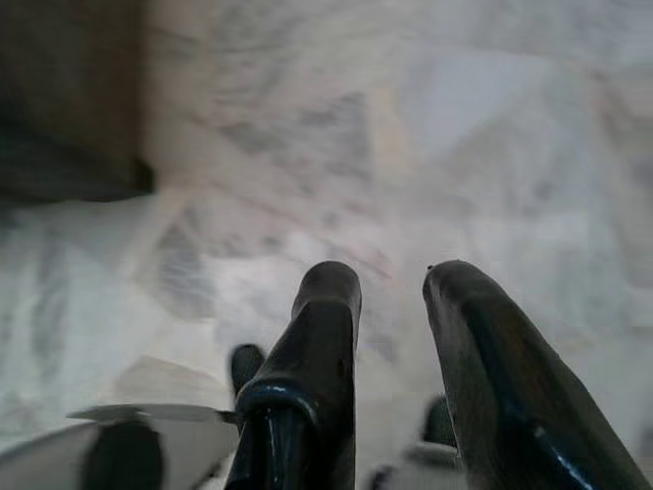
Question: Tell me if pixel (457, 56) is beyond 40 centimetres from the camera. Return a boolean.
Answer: True

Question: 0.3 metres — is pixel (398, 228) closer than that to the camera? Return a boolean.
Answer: False

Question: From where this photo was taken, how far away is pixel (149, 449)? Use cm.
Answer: The depth is 34.8 centimetres.

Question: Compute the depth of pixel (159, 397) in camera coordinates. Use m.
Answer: That's 0.712 metres.

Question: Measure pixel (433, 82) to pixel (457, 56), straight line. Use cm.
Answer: Looks like 7.5 centimetres.

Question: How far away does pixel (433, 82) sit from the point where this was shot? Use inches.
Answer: I'd say 29.8 inches.

